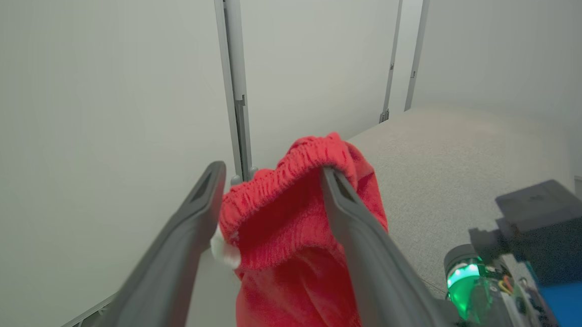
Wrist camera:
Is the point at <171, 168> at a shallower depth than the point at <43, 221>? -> no
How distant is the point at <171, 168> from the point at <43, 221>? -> ~28cm
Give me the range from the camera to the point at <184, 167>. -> ~67cm
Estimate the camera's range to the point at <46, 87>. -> ~40cm
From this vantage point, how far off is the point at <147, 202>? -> ~62cm
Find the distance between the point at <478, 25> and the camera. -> ~107cm
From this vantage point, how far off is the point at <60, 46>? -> ~40cm
